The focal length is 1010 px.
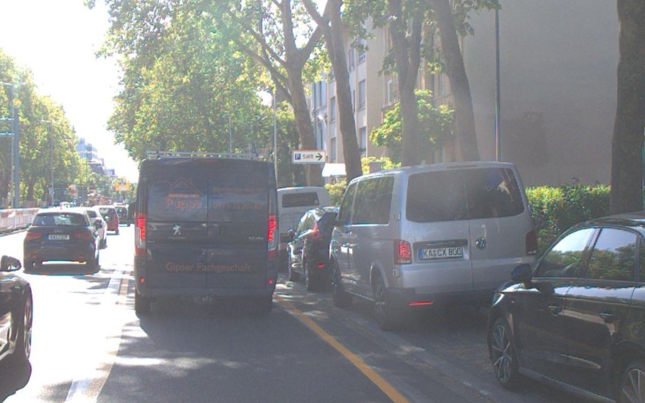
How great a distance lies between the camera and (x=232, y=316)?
14043mm

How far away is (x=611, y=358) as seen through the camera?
6718 mm

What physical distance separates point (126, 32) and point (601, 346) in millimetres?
35226

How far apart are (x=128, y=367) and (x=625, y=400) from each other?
4.88 m

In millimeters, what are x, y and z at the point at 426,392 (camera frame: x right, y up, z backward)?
(872, -1528, -8489)

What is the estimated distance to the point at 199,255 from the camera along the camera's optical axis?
1365cm

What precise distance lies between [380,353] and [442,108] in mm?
36627

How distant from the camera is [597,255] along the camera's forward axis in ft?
23.1

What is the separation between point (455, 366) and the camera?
975cm

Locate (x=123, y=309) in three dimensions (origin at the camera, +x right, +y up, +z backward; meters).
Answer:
(-2.94, -1.53, -14.73)

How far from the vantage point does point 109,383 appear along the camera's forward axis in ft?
28.6

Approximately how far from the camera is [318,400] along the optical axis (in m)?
8.04

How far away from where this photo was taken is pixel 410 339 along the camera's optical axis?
11656 millimetres

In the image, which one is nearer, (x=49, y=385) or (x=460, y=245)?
(x=49, y=385)

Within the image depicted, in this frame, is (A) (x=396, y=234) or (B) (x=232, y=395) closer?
(B) (x=232, y=395)

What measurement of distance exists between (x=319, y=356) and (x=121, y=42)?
28.2 meters

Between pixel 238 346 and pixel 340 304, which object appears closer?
pixel 238 346

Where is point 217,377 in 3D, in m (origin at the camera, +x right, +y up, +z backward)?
(-0.95, -1.52, -9.09)

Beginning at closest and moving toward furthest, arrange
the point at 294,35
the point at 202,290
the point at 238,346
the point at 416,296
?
the point at 238,346 < the point at 416,296 < the point at 202,290 < the point at 294,35

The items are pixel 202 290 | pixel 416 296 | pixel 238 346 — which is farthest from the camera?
pixel 202 290

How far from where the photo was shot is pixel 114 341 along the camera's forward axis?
11377mm

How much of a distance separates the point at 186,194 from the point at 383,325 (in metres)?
3.16

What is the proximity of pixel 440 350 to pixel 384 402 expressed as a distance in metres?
2.71
